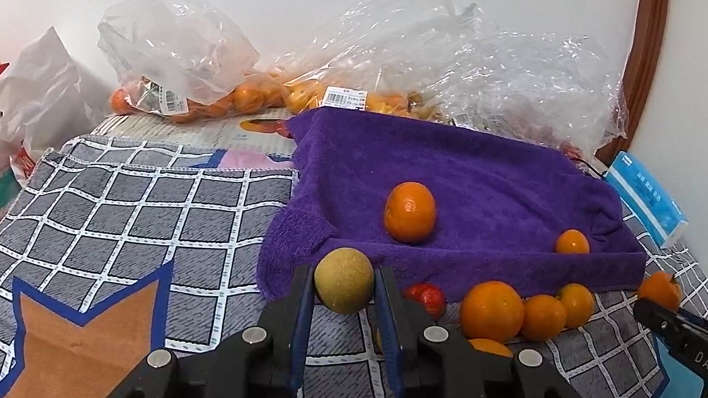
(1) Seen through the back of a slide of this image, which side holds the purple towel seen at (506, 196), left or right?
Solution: Left
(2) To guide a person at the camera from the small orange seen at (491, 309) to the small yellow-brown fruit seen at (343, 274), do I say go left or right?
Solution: Left
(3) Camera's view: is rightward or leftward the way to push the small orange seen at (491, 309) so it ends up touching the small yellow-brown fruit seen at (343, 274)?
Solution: Leftward
